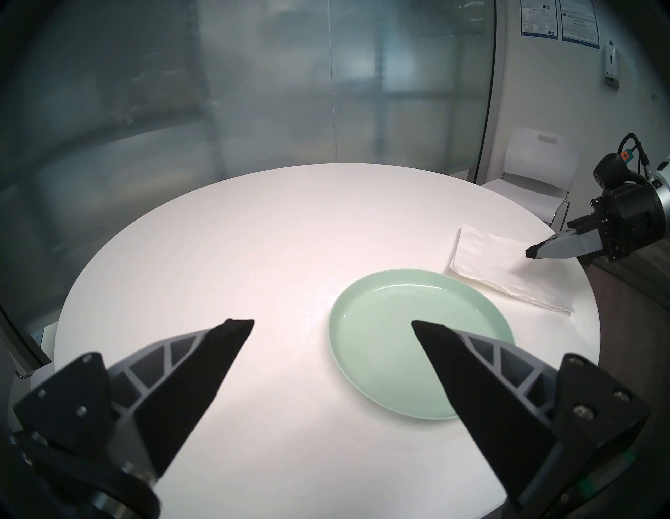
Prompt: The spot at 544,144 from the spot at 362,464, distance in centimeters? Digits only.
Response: 210.5

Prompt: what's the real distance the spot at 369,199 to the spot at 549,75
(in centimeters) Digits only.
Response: 191.4

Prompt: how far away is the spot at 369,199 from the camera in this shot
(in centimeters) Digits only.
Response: 58.8

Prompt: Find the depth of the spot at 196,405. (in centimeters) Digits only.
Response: 7.4

